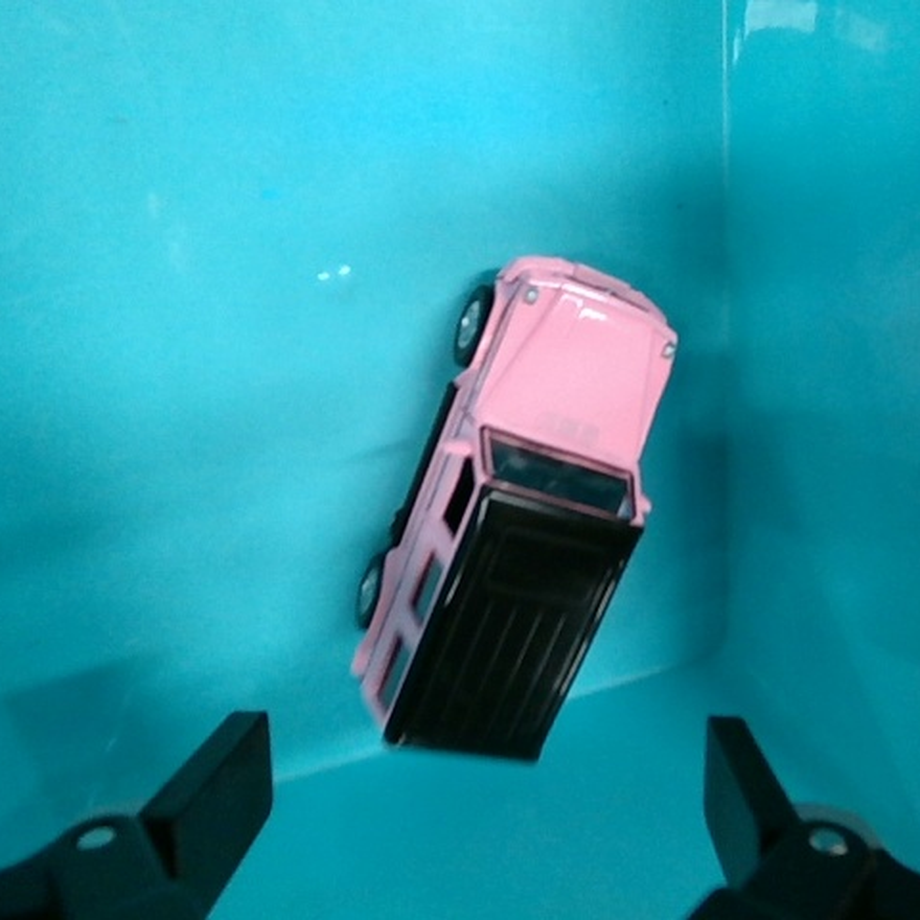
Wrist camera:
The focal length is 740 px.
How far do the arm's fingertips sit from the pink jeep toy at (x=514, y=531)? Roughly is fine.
2 in
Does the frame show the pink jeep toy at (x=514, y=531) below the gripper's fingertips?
No
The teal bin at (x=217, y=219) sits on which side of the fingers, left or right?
Left
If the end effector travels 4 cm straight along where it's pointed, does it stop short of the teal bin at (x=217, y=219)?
No
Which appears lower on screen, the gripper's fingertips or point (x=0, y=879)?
Point (x=0, y=879)
